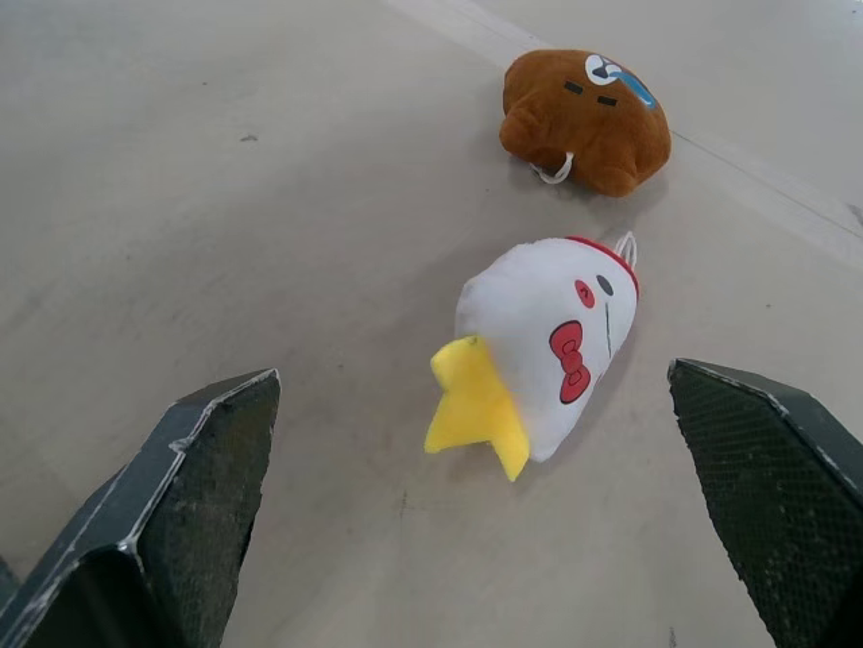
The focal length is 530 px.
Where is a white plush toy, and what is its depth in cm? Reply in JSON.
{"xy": [544, 320], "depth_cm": 16.6}
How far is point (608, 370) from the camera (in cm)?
20.7
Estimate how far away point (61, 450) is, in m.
0.165
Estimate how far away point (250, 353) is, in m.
0.192
